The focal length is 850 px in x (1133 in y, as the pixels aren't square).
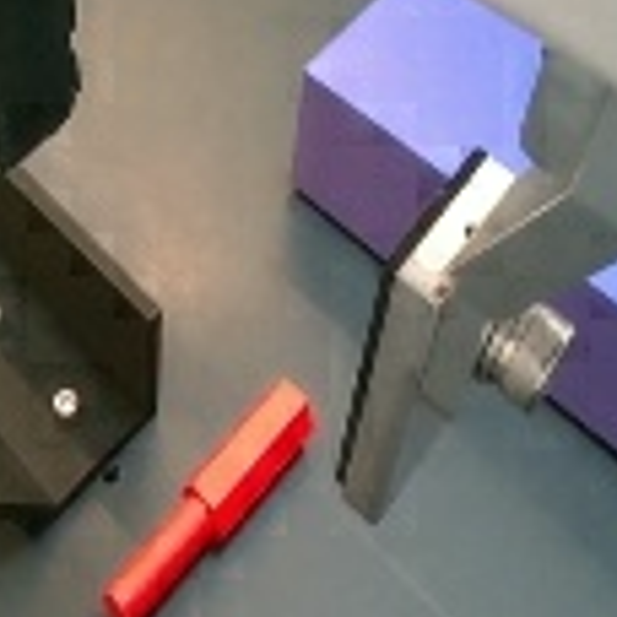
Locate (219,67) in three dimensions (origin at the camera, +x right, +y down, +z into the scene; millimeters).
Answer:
(-49, -97, 468)

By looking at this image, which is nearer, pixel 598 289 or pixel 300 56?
pixel 598 289

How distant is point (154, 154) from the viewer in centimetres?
42.8

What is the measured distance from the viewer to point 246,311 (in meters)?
0.387

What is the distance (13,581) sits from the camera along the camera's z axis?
0.302m

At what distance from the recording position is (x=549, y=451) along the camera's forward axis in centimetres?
37.4

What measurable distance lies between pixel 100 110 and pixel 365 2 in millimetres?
165

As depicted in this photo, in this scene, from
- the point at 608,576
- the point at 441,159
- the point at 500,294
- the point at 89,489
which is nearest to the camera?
the point at 500,294

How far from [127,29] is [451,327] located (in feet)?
1.296

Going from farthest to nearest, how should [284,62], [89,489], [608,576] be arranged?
[284,62] → [608,576] → [89,489]

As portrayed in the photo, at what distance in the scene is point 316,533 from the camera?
0.336 m

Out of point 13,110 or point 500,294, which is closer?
point 500,294

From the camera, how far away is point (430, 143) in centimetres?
37.7

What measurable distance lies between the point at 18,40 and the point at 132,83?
30.8 cm

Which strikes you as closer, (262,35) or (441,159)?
(441,159)

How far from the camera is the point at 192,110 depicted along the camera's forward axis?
448mm

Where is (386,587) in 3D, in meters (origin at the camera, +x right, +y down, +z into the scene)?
(0.030, 0.081, 0.330)

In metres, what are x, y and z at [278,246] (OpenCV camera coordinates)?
(-0.015, -0.022, 0.410)

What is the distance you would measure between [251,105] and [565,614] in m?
0.242

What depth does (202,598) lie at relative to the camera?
12.33 inches

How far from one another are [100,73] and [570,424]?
0.875 ft

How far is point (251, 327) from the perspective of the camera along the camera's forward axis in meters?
0.383

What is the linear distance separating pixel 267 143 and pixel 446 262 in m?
0.337
